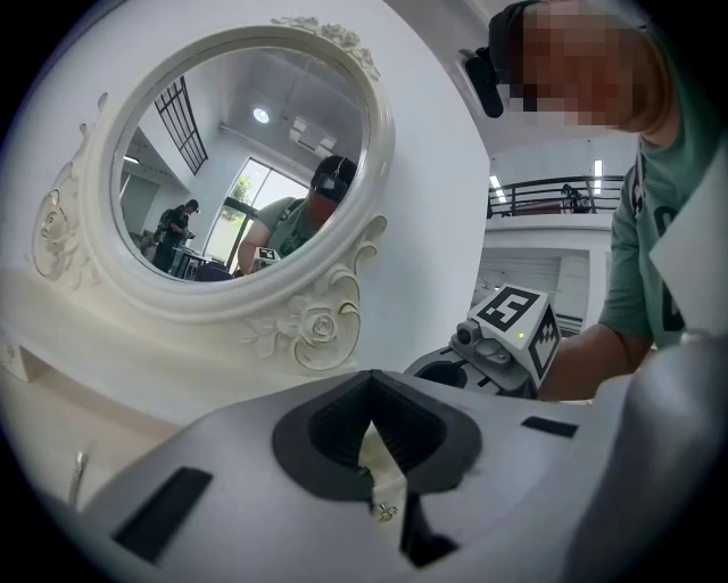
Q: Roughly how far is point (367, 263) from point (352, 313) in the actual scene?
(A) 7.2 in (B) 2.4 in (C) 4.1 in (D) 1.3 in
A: (C) 4.1 in
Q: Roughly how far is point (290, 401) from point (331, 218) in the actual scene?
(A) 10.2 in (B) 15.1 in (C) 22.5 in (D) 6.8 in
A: (A) 10.2 in
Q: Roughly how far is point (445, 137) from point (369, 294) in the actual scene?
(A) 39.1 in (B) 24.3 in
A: (B) 24.3 in
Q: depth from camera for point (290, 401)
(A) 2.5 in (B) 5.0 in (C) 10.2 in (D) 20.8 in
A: (A) 2.5 in
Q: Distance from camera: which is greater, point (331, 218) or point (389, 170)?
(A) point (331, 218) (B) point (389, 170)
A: (B) point (389, 170)
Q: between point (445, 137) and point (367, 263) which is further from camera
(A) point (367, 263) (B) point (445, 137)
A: (B) point (445, 137)
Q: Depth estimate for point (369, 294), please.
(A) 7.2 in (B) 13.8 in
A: (B) 13.8 in
